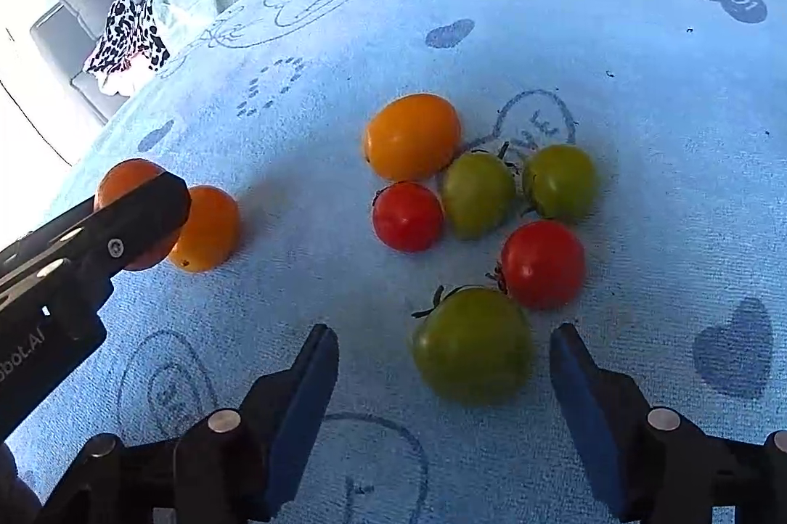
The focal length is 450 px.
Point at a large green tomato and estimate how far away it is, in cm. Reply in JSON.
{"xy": [472, 344], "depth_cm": 11.9}
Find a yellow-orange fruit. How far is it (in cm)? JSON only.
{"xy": [413, 136], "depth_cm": 18.4}
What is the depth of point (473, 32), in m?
0.28
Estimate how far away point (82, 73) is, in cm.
116.0
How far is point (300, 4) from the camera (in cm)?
38.1
